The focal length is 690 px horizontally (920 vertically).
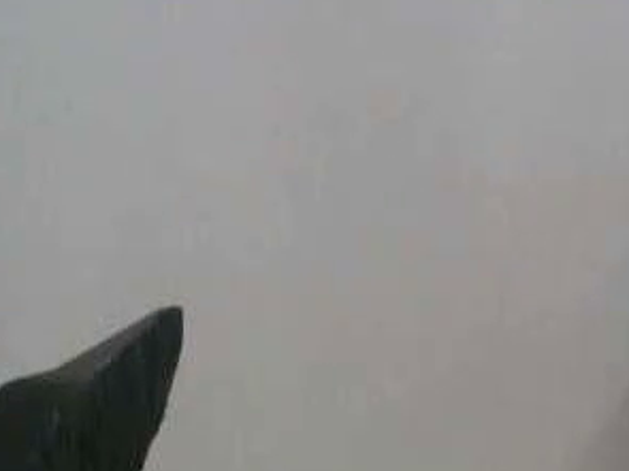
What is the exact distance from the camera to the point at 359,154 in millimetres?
419

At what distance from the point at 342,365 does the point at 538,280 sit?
126 mm

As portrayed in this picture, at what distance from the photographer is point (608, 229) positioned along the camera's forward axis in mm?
394

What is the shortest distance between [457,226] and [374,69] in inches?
3.34

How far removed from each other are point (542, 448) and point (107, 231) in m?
0.288

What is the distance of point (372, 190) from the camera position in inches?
16.49

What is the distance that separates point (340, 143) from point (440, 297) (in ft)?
0.300

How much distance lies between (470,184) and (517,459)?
0.131m

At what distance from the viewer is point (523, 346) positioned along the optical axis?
407 mm

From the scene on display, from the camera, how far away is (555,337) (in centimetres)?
40.3

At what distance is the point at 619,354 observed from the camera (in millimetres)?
397

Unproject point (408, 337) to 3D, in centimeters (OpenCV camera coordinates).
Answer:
(5.8, 4.7, 42.0)

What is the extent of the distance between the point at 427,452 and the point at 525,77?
0.179m

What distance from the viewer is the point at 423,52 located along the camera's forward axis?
409 millimetres

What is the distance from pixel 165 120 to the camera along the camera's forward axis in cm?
43.9

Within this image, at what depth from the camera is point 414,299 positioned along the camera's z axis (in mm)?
418

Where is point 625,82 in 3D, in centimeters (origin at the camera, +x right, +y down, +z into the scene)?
(17.9, -6.6, 38.8)

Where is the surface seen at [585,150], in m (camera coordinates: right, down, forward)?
(0.158, -0.038, 0.394)
